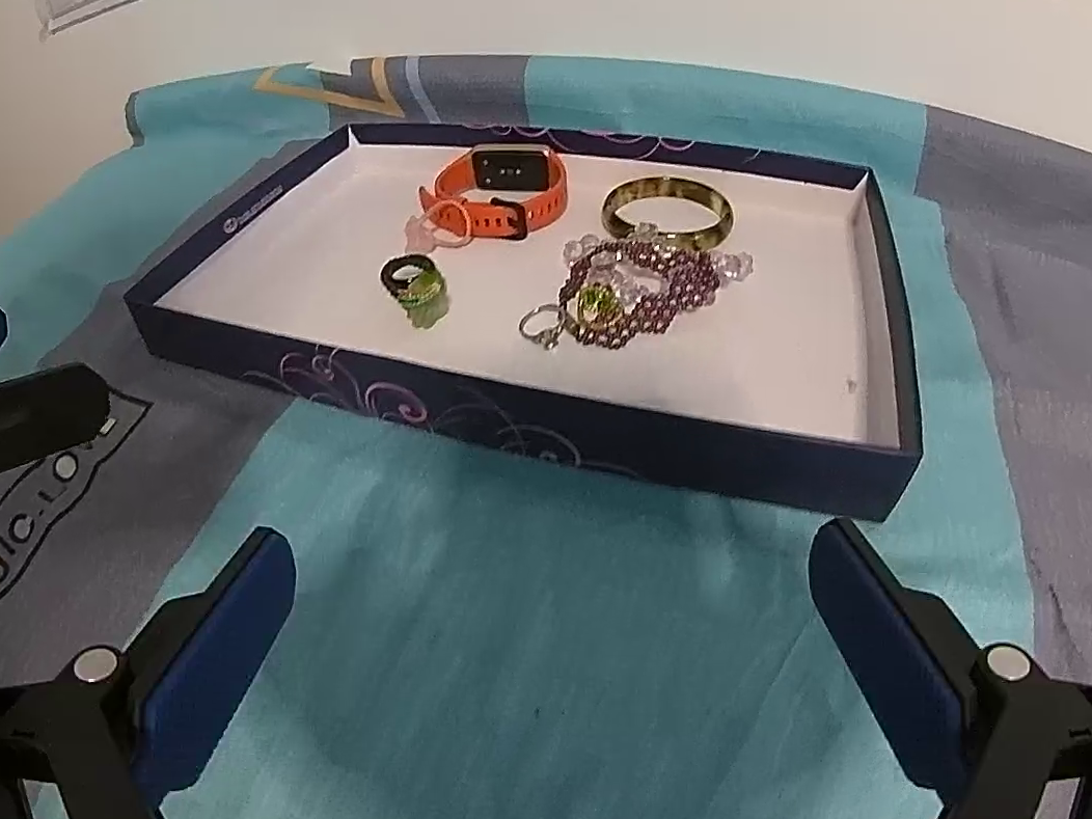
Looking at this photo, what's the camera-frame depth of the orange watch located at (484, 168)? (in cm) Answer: 32.3
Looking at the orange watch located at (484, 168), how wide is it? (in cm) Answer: 7.2
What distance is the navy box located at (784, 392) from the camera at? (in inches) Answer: 8.2
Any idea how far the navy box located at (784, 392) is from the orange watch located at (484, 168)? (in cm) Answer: 19.7
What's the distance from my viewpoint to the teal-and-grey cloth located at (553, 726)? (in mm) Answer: 132
